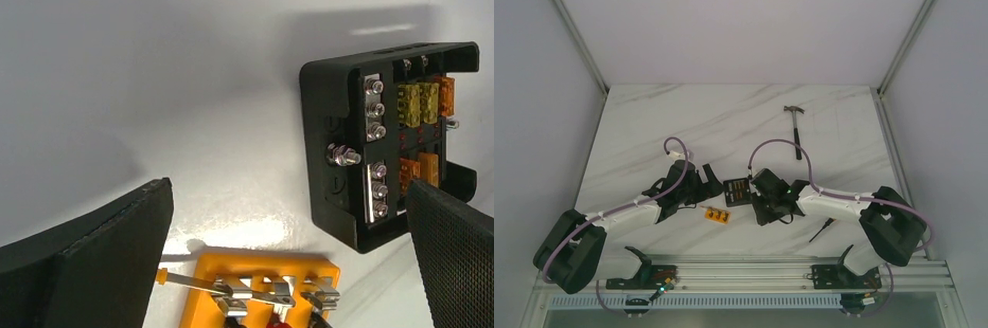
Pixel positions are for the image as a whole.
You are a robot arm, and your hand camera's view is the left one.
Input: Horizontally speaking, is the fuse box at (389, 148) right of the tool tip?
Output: Yep.
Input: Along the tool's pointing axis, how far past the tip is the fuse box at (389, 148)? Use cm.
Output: 3.5 centimeters.
